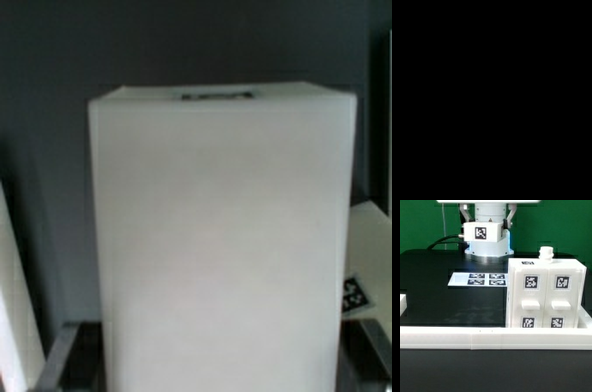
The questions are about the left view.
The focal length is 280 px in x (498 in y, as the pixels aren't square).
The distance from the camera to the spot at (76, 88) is 238 mm.
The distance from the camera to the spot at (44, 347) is 285 mm.
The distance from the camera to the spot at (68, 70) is 236 mm.
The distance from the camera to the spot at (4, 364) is 252 mm.
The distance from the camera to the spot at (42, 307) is 276 mm.
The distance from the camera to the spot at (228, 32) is 233 mm.
